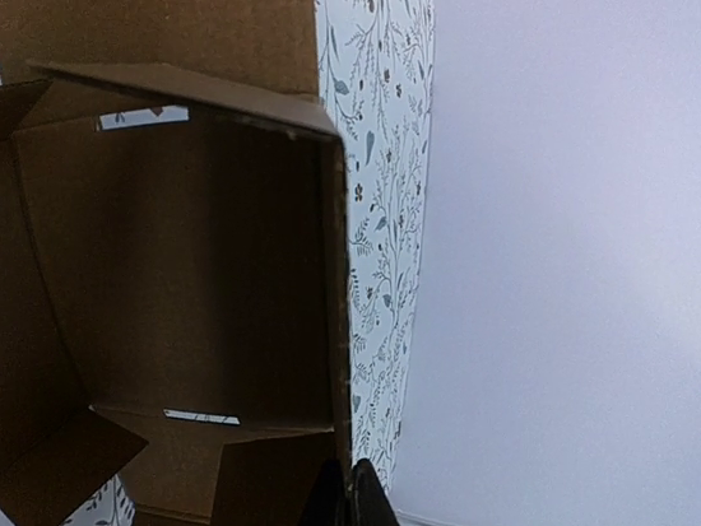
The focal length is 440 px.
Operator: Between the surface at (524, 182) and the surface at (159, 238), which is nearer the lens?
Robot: surface at (159, 238)
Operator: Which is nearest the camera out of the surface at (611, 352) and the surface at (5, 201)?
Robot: surface at (5, 201)
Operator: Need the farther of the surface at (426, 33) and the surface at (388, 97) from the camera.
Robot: surface at (426, 33)
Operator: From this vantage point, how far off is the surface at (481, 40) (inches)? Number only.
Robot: 20.3
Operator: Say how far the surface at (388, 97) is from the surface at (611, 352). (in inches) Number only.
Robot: 17.1
